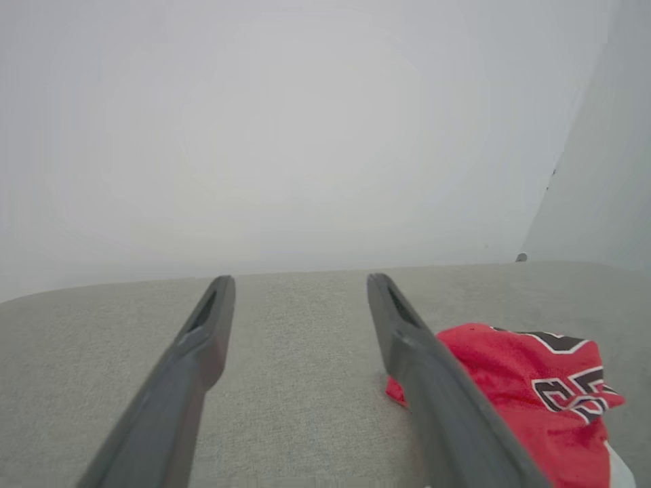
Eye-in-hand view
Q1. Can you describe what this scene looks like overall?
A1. Two dark grey gripper fingers reach in from the bottom of the view over a plain grey surface, with a pale, blank wall behind it. A crumpled piece of bright red fabric with black and white markings lies at the lower right, partly hidden behind the right finger.

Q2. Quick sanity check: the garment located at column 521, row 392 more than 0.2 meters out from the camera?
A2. yes

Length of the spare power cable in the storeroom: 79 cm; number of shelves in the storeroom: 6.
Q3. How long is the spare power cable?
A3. 79 cm

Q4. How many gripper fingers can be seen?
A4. There are two gripper fingers in view.

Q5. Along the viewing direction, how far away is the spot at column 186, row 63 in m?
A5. around 0.448 meters

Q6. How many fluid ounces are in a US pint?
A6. There are 16 US fluid ounces in a US pint.

